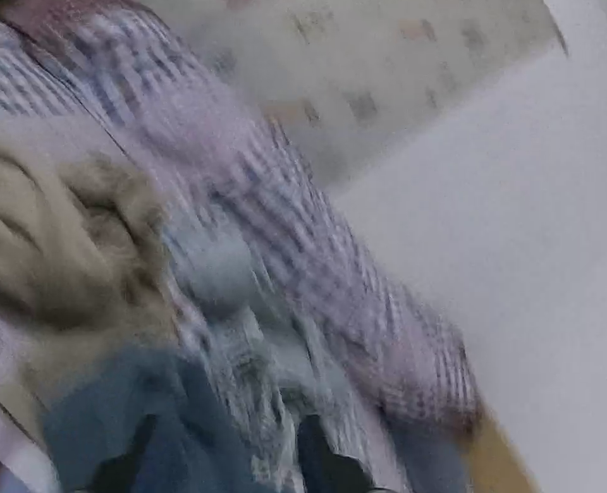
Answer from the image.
The depth at pixel (434, 244) is 60.5 inches.
Pixel (434, 386) sits deeper in the scene than pixel (108, 90), by 19.0 inches.
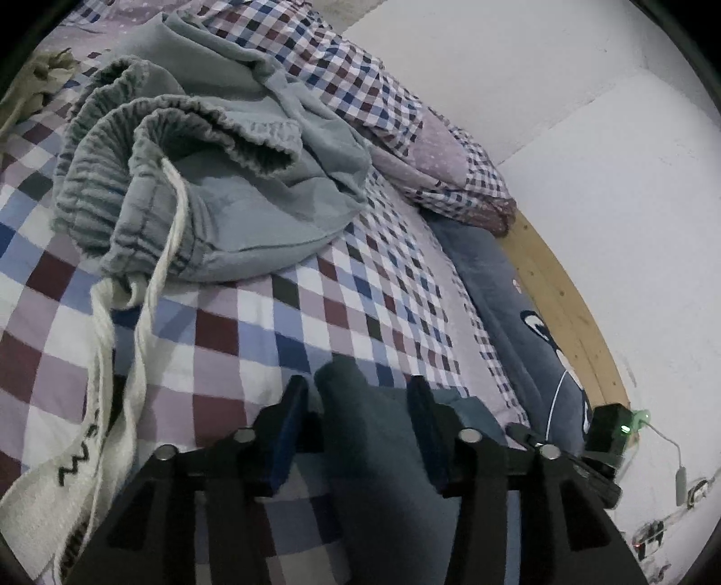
The depth at pixel (548, 124) is 39.4 inches.
Pixel (507, 220) sits deeper in the scene than pixel (476, 314), by 8.6 inches.
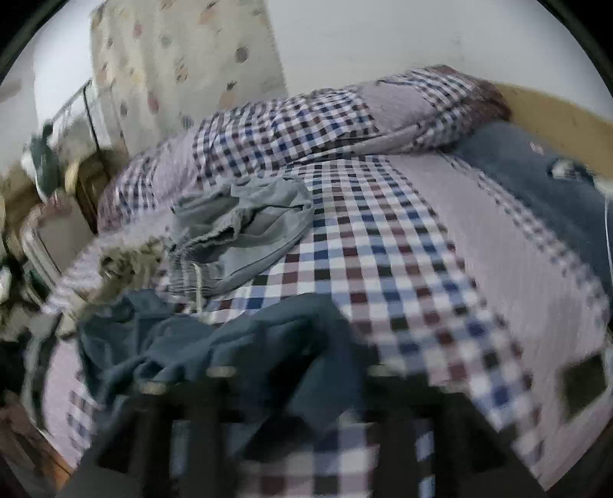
The depth at pixel (278, 171) is 29.5 inches.
Pixel (291, 178) sits deeper in the scene than pixel (465, 259), by 5.4 inches.
